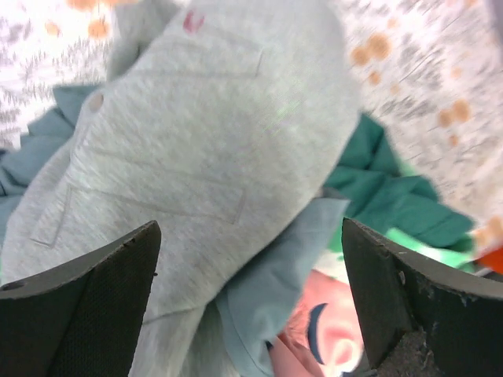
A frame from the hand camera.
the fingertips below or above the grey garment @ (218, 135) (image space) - Below.
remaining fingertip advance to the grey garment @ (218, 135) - 7 centimeters.
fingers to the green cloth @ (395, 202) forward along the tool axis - 7 centimeters.
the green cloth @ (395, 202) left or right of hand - Right.
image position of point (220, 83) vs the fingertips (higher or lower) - Higher.
